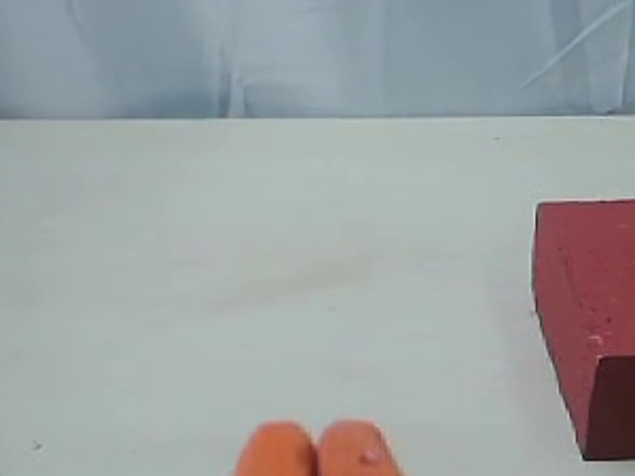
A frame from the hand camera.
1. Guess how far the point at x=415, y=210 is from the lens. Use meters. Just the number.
0.580
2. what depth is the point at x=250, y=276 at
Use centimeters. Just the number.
52.3
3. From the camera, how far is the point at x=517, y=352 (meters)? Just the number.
0.460
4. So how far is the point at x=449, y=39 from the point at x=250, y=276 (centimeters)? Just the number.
27.7
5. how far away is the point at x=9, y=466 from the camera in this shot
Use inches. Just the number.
16.0
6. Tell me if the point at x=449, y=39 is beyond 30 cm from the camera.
Yes
